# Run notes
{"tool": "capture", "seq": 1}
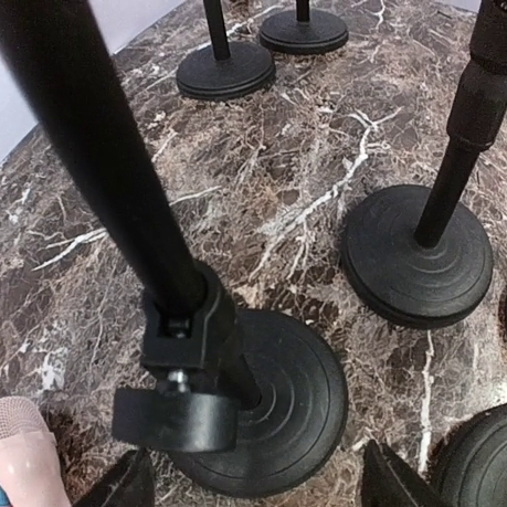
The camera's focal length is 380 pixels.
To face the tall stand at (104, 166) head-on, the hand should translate 2.1cm to the left and 8.0cm up.
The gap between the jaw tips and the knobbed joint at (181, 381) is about 3.7cm.
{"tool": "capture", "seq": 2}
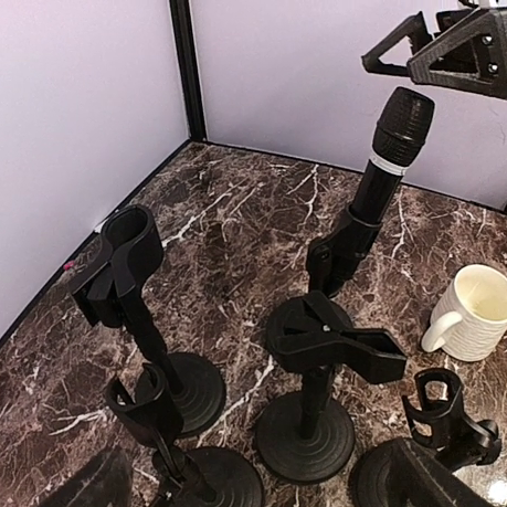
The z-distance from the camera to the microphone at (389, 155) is 28.7cm.
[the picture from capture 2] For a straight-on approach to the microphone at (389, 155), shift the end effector 11.0cm to the right and 5.4cm up.
